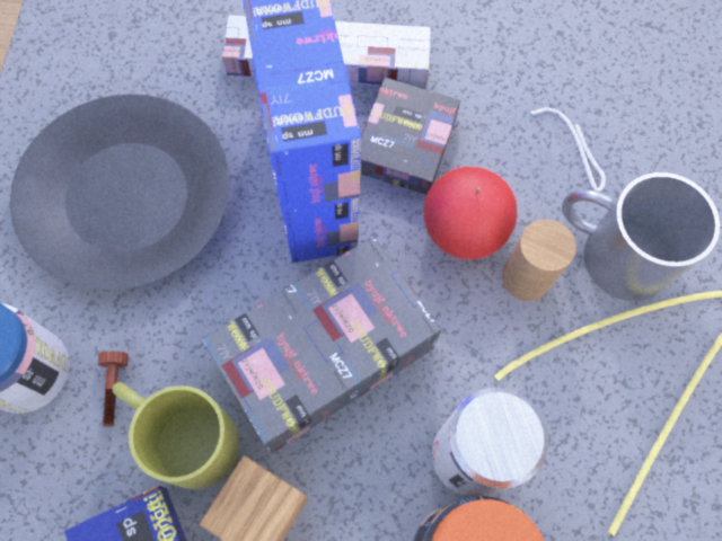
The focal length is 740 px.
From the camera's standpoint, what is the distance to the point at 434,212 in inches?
24.23

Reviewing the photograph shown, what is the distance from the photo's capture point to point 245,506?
54.1cm

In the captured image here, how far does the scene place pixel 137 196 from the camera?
26.60 inches

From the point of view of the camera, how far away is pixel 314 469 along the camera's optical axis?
23.57 inches

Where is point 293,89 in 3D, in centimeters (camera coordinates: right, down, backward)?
(-4.4, -11.9, -48.7)

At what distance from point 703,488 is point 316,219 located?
0.380 m

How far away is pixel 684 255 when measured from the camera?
63.3 centimetres

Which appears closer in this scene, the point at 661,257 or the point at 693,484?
the point at 693,484

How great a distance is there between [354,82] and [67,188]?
0.943 feet

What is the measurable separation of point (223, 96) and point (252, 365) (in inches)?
11.48

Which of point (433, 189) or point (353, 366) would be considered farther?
point (433, 189)

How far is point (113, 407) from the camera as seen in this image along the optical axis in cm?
60.0

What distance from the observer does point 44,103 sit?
2.339ft

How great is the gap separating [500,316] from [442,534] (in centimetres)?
23.3

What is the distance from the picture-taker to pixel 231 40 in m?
0.698

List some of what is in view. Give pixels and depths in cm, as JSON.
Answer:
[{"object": "box", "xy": [308, 123], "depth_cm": 47.9}, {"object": "plate", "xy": [120, 192], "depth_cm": 67.7}, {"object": "block", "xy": [254, 506], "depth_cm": 54.1}]

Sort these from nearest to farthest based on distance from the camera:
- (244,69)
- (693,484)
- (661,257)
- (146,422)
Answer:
(146,422), (693,484), (661,257), (244,69)

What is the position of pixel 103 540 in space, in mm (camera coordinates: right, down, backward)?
(-192, 202, -551)
